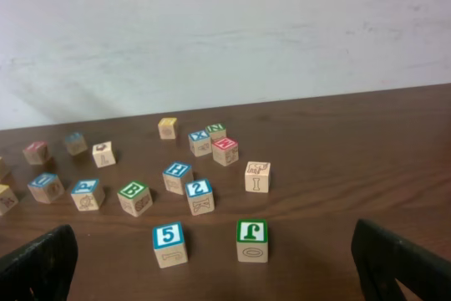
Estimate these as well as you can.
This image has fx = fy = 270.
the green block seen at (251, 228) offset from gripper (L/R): right by 4.1 cm
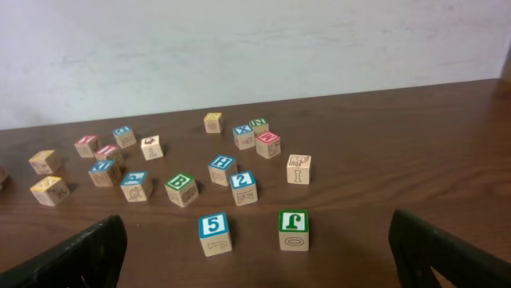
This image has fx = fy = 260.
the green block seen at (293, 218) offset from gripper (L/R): right by 4.1 cm
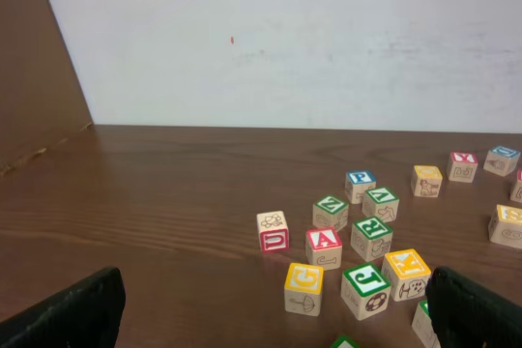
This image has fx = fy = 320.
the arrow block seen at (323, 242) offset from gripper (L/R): right by 4.9 cm
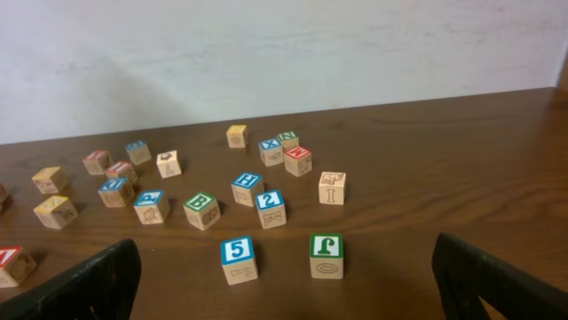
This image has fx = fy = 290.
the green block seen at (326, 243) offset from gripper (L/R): right by 4.1 cm
